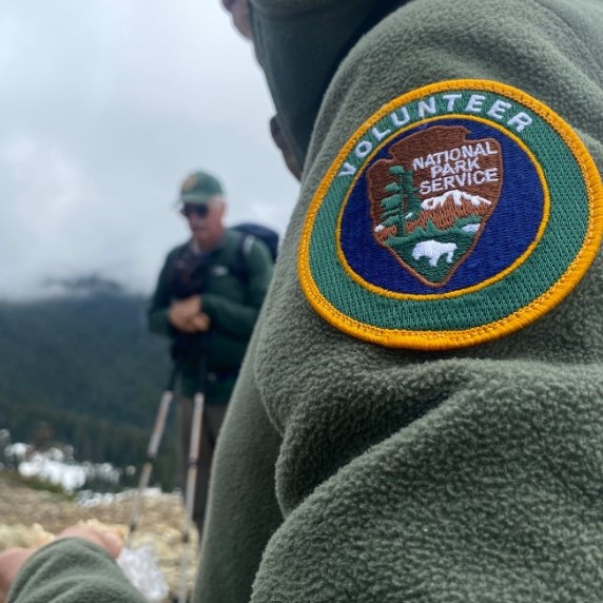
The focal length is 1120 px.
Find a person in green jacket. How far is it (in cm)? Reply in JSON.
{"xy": [208, 314], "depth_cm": 485.7}
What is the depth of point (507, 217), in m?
1.65
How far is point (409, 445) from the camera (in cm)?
159.9
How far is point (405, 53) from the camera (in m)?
1.77
